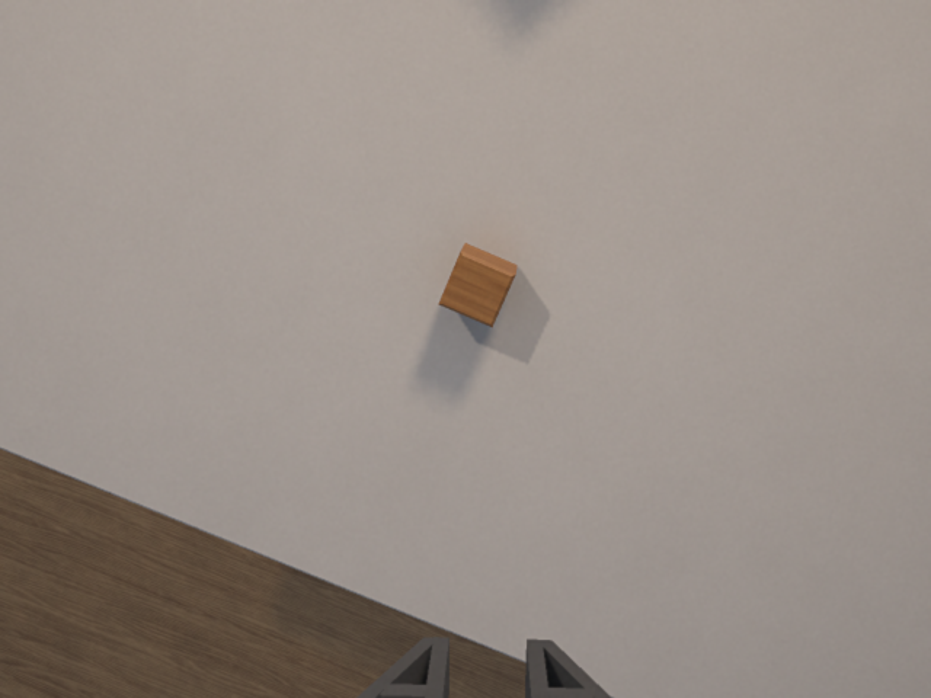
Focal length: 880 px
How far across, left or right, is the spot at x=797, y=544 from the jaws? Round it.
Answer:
Right by 13 cm
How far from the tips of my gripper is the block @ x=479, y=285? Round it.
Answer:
22 cm
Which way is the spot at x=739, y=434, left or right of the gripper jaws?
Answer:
Right
